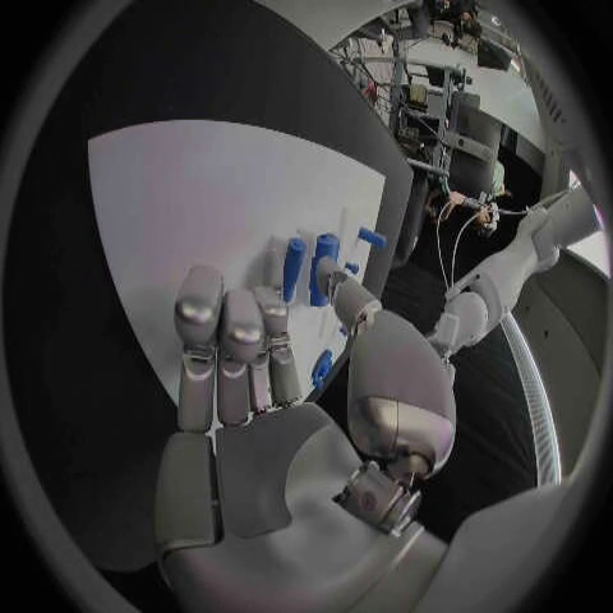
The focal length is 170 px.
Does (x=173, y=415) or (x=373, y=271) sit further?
(x=373, y=271)

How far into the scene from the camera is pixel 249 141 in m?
0.086

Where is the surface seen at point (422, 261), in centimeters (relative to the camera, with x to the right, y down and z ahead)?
(231.4, -68.0, 278.0)

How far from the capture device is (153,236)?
0.068 metres

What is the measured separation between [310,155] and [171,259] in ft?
0.412

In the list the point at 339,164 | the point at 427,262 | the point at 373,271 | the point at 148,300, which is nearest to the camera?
the point at 148,300

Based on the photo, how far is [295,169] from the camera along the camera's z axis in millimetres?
121

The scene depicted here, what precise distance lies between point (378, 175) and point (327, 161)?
0.165 metres

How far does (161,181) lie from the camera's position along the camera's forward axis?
2.36 inches

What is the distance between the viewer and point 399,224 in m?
0.522

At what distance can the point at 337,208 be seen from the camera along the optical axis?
0.188 metres

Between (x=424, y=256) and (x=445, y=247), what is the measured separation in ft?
1.421

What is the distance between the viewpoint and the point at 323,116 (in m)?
0.117

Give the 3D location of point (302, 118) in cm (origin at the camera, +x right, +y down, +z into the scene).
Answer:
(0.0, -11.8, 10.4)

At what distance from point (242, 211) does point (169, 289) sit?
61 millimetres

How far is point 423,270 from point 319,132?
11.407ft

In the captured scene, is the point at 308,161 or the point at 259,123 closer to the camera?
the point at 259,123

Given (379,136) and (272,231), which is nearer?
(272,231)

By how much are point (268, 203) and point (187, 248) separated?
0.207 feet

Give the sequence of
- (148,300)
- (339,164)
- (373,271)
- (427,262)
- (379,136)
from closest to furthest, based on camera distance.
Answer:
(148,300), (339,164), (379,136), (373,271), (427,262)

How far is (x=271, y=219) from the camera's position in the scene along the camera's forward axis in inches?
4.90

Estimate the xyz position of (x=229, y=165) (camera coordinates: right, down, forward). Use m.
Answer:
(-0.043, -0.067, 0.084)

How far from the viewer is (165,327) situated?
90 millimetres
